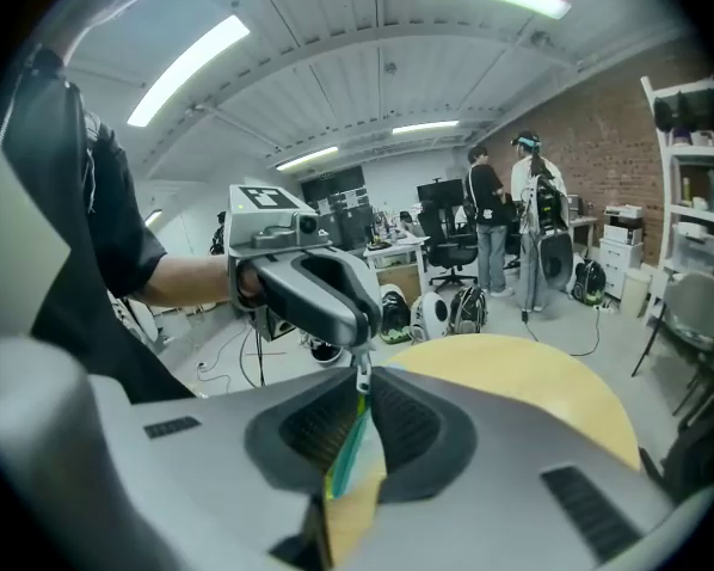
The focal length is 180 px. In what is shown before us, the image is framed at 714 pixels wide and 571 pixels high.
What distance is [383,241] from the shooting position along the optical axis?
6.289ft

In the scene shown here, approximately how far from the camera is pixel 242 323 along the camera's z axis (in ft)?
9.714

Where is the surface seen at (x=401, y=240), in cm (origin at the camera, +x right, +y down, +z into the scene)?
(52.1, -52.1, 201.9)

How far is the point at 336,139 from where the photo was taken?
2.828 meters

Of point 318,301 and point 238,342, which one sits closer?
point 318,301

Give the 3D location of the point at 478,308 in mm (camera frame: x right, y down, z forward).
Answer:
(933, 188, 1228)

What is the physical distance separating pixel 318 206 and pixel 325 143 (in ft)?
7.117

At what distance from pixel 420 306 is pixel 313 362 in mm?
1139

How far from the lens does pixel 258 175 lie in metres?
2.948

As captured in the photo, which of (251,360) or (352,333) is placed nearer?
(352,333)

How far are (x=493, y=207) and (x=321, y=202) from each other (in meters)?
4.465

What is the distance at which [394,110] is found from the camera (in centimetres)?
230.8

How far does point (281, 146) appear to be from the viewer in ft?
9.217

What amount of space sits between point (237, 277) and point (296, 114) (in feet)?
10.492

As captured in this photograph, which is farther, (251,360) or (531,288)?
(251,360)

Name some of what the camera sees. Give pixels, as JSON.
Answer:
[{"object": "pouch", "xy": [349, 452]}]

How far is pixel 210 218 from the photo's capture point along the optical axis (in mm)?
2761

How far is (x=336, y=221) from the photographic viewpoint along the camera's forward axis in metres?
5.069
